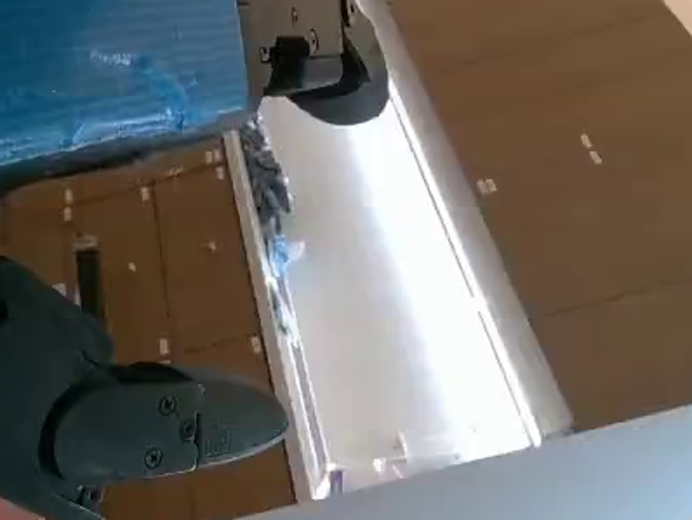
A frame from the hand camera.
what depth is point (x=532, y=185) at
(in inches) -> About 78.1 in from the camera.
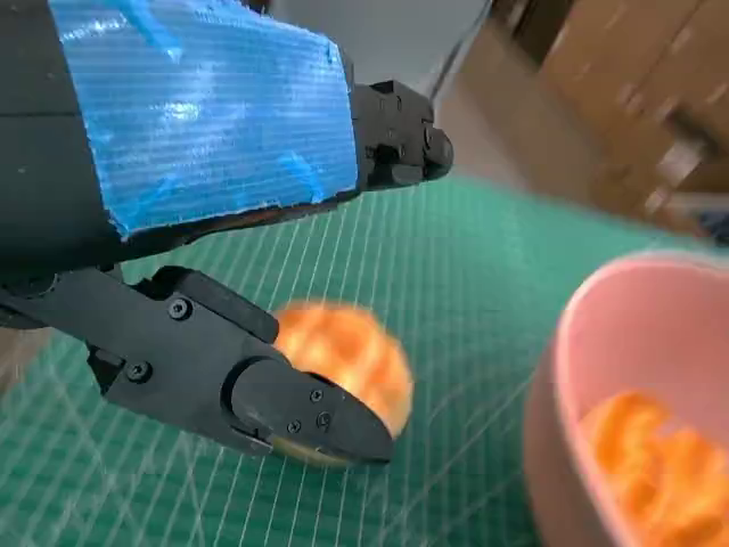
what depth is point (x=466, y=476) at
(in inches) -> About 8.7 in from the camera.
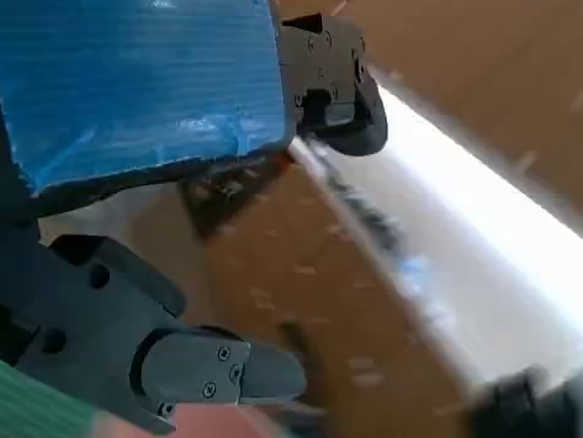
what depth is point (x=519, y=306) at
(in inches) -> About 72.8 in from the camera.
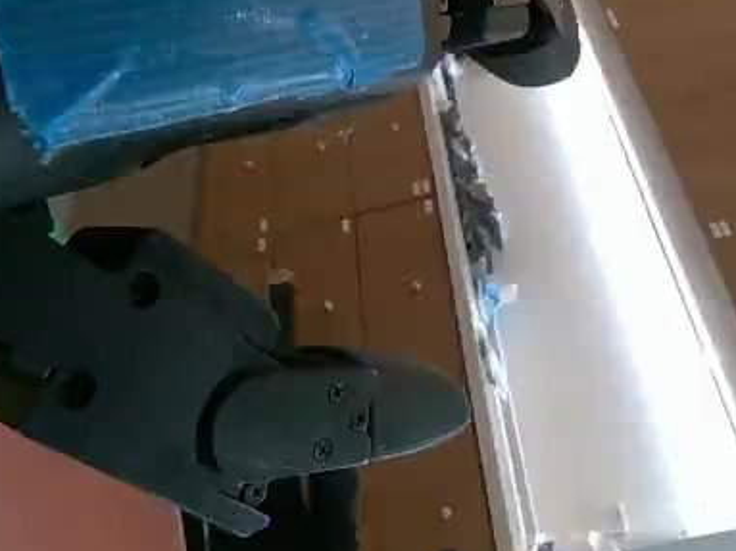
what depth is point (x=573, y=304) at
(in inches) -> About 82.6 in from the camera.
